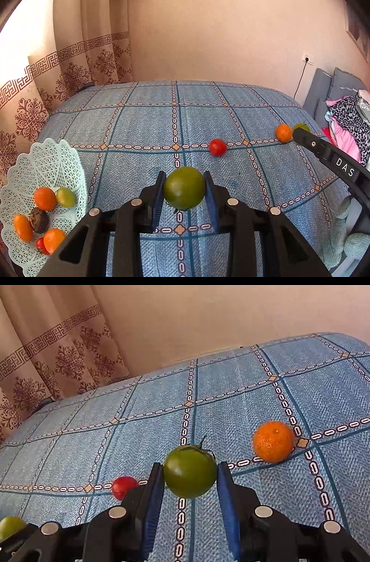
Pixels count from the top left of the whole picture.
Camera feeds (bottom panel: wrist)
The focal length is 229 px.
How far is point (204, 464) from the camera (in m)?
0.116
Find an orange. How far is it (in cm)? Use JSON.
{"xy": [273, 442], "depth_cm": 18.9}
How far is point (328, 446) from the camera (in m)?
0.187
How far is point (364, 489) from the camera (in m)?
0.139
